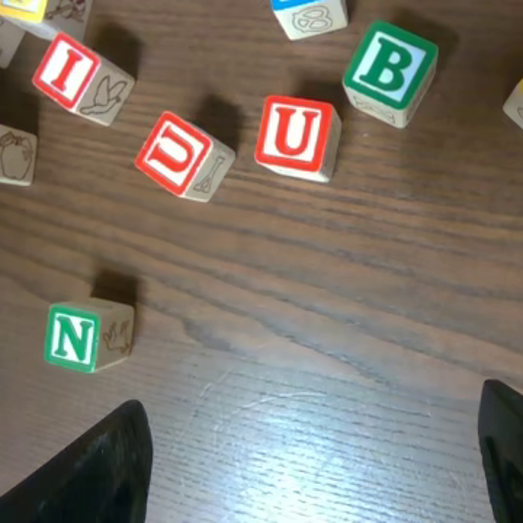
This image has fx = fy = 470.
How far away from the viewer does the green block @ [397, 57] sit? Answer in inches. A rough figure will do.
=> It's about 8 inches away.
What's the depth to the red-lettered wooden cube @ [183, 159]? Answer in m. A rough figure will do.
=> I'd say 0.21 meters.
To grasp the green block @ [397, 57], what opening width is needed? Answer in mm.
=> Close to 30 millimeters.
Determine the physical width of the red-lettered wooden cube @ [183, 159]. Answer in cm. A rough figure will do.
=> 4 centimeters, roughly.
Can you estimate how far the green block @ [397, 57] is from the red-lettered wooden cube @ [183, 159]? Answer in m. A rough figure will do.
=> Approximately 0.10 meters.
